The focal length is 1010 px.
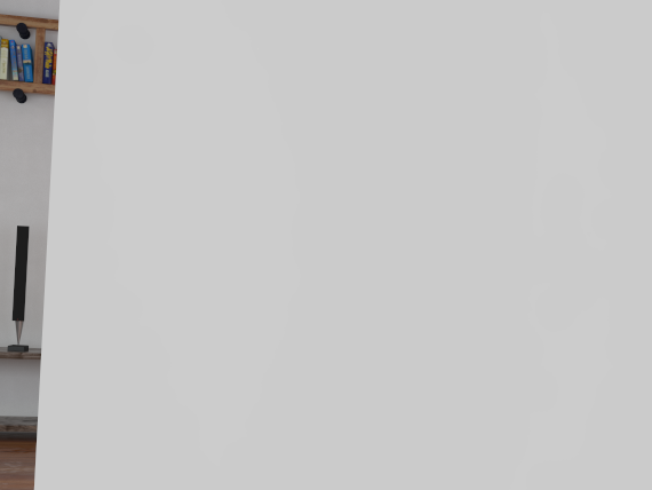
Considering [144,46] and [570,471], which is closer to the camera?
[144,46]

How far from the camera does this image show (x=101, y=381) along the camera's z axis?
1110mm

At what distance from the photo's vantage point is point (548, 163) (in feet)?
3.95

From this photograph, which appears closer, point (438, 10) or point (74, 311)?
point (74, 311)

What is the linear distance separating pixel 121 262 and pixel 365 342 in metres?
0.29

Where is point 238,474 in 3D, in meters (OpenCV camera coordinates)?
(-0.10, 0.26, 1.13)

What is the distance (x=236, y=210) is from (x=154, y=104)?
14 cm

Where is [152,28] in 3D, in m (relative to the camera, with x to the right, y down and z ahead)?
(-0.19, -0.24, 1.13)

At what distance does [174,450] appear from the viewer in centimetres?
112

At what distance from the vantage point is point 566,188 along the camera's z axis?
47.6 inches

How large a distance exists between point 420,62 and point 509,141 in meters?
0.14

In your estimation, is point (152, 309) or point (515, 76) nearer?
point (152, 309)

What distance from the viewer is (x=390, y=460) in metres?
1.16

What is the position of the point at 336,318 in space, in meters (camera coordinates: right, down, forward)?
(0.01, 0.08, 1.16)

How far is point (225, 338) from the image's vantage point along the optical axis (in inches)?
44.7

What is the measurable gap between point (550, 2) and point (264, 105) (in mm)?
368

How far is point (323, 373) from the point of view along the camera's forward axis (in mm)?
1153

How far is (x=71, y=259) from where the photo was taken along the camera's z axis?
1109 millimetres

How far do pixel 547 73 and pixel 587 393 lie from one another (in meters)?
0.39

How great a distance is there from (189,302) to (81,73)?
0.27m

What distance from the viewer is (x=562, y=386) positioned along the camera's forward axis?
1202mm
